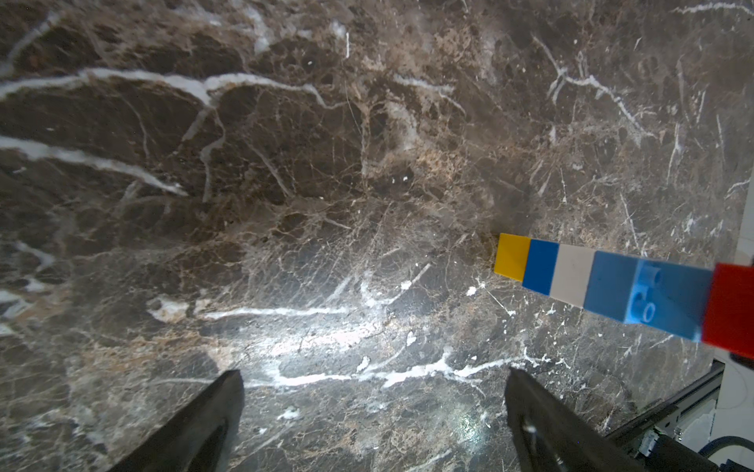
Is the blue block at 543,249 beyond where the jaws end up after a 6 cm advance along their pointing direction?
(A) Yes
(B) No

A

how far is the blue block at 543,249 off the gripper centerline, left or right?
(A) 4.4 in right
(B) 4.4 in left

A

